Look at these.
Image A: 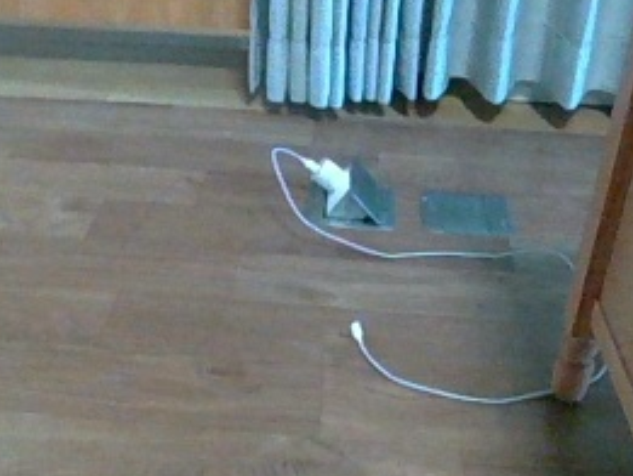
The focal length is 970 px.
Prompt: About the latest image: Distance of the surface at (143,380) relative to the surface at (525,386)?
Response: Around 0.400 meters, point to point.

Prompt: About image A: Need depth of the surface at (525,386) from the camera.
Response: It's roughly 1.025 meters from the lens.

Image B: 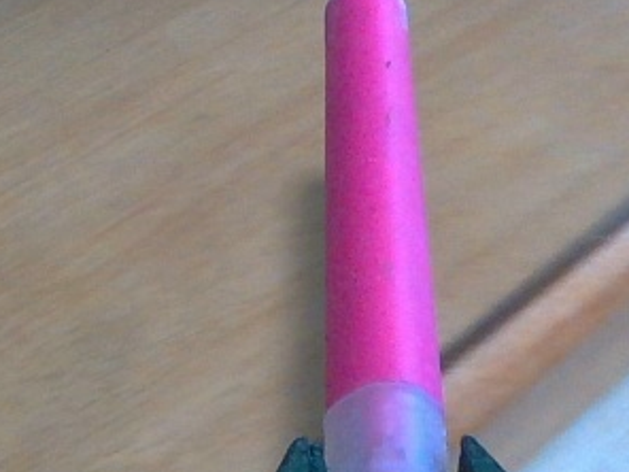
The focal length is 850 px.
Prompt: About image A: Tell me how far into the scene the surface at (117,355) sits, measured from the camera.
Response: That's 1.022 meters.

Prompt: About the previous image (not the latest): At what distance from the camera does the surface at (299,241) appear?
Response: Maybe 1.256 meters.

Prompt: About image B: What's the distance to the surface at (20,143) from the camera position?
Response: 0.262 meters from the camera.

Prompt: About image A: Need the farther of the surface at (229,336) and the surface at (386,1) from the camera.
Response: The surface at (386,1) is deeper.

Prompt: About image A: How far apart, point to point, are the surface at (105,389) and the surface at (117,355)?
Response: My estimate is 0.057 meters.

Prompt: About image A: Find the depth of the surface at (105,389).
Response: Close to 0.973 meters.

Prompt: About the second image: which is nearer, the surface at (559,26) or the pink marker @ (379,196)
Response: The pink marker @ (379,196), it seems.

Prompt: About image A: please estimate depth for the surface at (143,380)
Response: Estimated at 0.989 meters.

